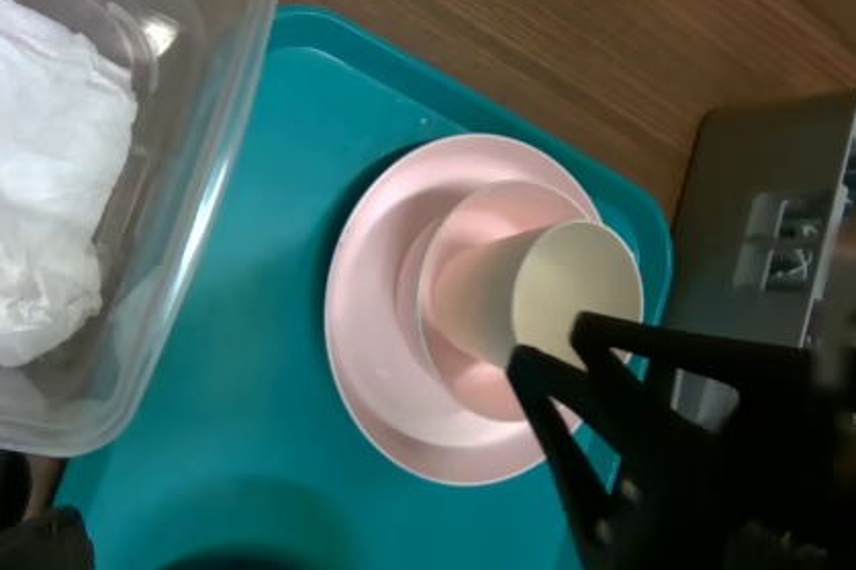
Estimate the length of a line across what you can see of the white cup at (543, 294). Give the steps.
Real size: about 9.6 cm
Endpoints: (434, 294), (642, 294)
Size in pixels = 642 - 434 = 208 px
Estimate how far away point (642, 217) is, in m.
0.418
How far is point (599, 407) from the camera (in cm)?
18.8
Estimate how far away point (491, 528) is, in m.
0.389
